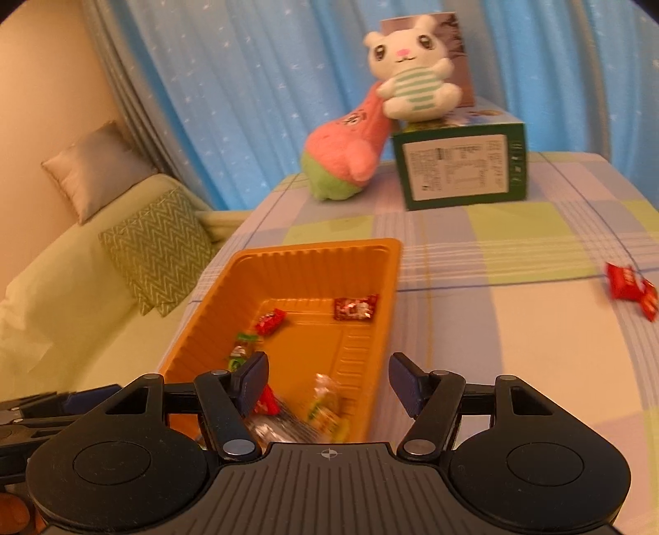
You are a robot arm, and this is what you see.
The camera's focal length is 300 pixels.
- measured depth of the spot at x=421, y=443: 5.8 cm.
- line length the spot at x=235, y=206 to the spot at x=502, y=320: 129.0 cm.
- Euclidean the spot at x=421, y=158–the spot at x=163, y=208: 104.0 cm.
- nearest pick (the spot at x=235, y=206, the spot at x=198, y=300): The spot at x=198, y=300.
- depth reading for the spot at x=163, y=208: 107.5 cm.
- the spot at x=502, y=320 depth: 27.9 cm.
